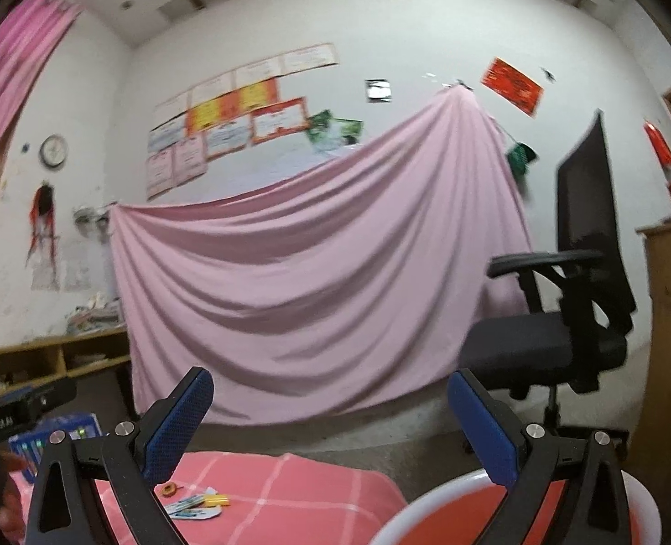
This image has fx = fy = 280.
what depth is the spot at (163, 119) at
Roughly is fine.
123 cm
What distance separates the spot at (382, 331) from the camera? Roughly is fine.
98 cm
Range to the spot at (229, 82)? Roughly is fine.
120 cm
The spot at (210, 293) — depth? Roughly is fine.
104 cm
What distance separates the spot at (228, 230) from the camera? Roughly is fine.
107 cm
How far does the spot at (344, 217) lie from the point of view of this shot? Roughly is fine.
104 cm
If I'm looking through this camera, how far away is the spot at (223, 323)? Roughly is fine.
103 cm
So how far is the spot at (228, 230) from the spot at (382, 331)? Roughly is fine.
72 cm
